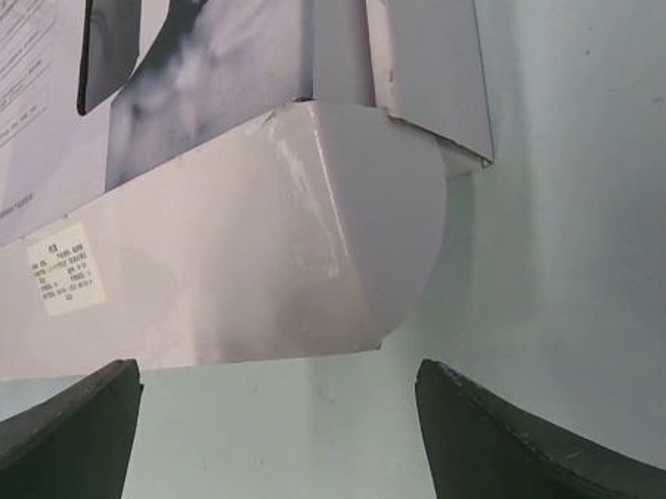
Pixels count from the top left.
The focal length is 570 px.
The gap between the jaw tips and the box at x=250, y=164 is about 6cm.
